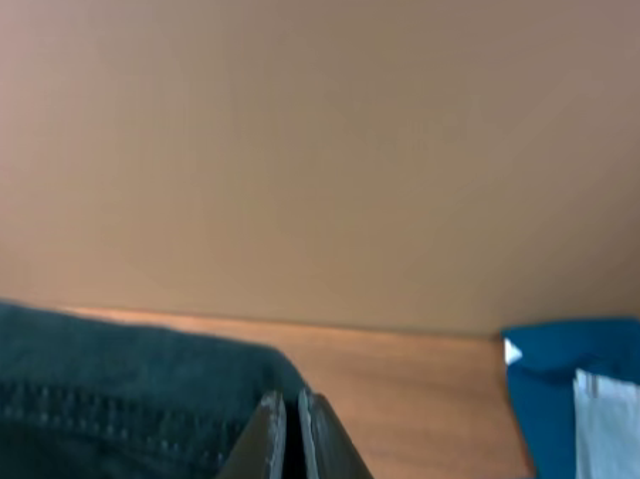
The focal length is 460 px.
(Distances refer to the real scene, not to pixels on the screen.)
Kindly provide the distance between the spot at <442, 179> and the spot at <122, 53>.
0.439 m.
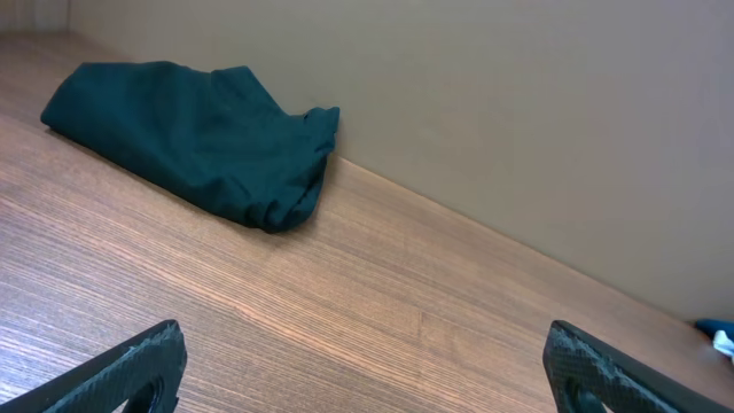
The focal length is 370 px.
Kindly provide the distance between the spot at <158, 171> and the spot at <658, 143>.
0.652 m.
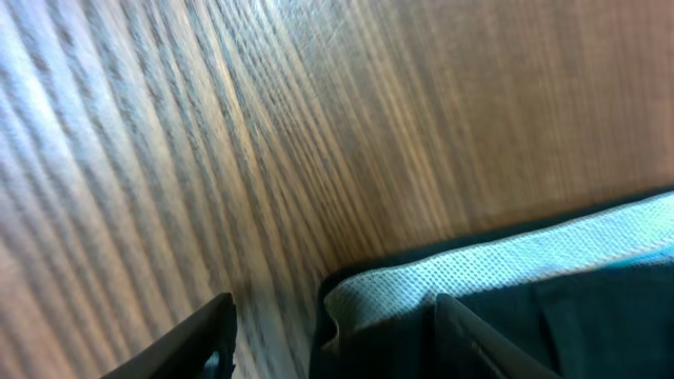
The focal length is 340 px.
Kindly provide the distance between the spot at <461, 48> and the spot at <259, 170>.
0.068 m.
